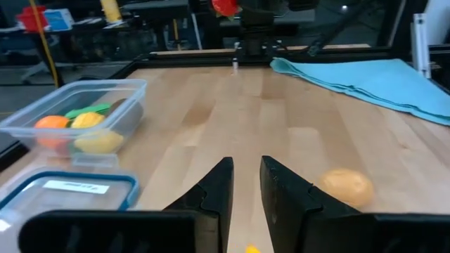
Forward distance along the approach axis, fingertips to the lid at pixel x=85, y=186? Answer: Still 15.8 cm.
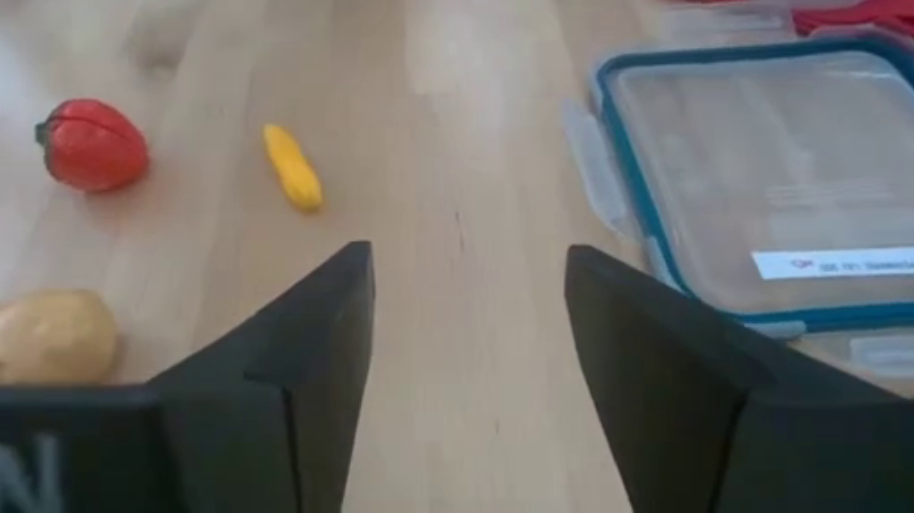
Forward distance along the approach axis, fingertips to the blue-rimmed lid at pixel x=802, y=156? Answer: Still 16.6 cm.
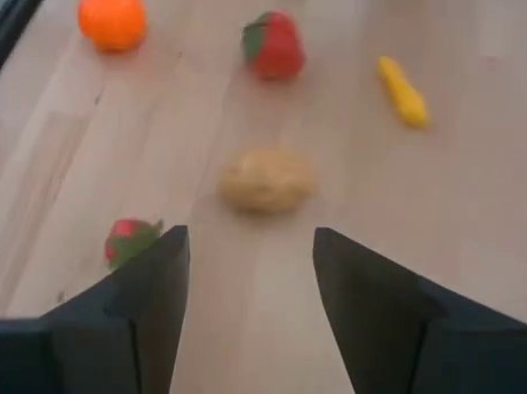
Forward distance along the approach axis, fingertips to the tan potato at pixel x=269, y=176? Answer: Still 10.9 cm.
